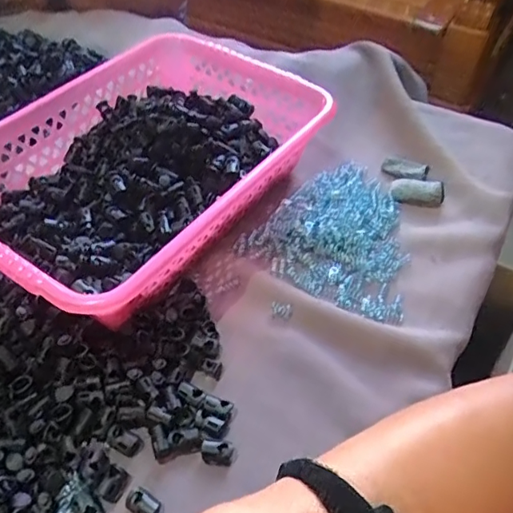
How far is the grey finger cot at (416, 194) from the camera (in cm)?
50.3
